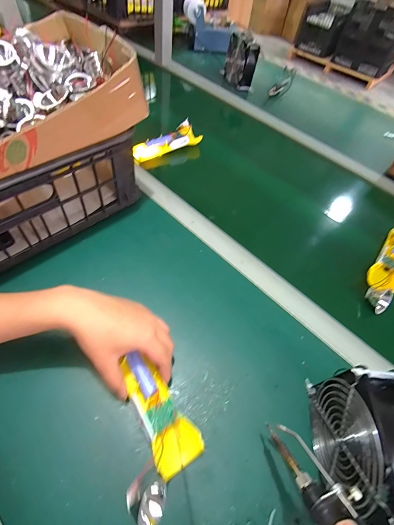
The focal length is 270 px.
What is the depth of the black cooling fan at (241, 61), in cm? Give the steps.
Endpoints: (248, 33), (234, 88)
Physical size ≈ 17.6 cm
Size in pixels = √((248 − 234)² + (88 − 33)²) = 57 px
Distance = focal length × physical size ÷ size in pixels = 270 × 17.6 ÷ 57 = 83.4 cm
